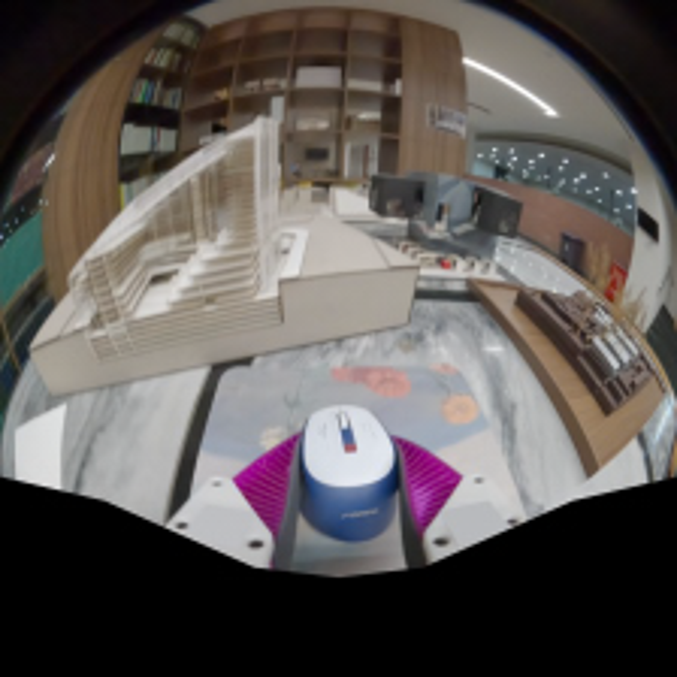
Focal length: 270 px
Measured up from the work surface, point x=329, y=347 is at 0.0 centimeters.
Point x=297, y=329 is 2.5 centimeters above the work surface.
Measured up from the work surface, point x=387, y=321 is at 1.5 centimeters.
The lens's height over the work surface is 19.1 centimeters.
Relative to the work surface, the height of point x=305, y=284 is 7.7 centimeters.
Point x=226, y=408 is 0.0 centimeters above the work surface.
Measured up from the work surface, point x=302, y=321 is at 3.4 centimeters.
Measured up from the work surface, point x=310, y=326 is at 2.6 centimeters.
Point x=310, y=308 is 4.9 centimeters above the work surface.
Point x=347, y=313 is 3.5 centimeters above the work surface.
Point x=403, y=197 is 14.4 centimeters above the work surface.
